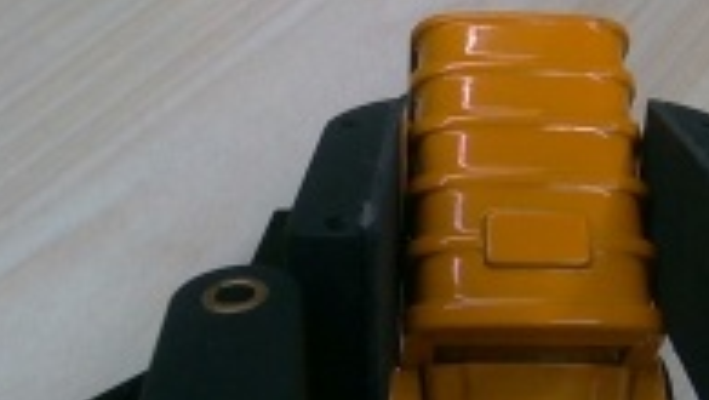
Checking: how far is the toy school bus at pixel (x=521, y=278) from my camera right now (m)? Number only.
0.079

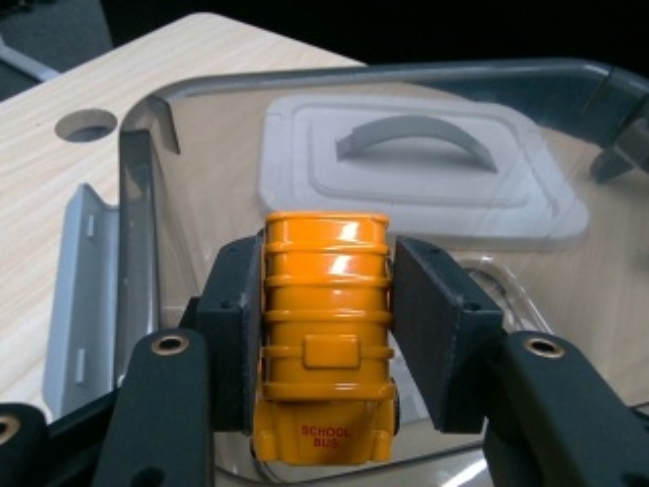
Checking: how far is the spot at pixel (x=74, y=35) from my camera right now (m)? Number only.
1.934

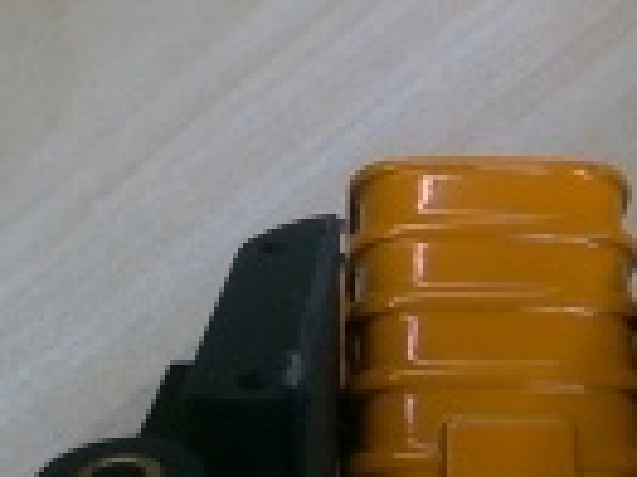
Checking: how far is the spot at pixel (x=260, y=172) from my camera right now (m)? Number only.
0.152

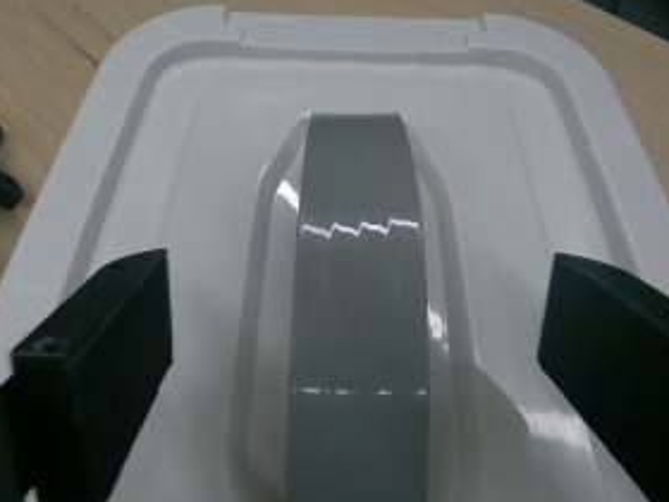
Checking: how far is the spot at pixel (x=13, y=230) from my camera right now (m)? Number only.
0.282

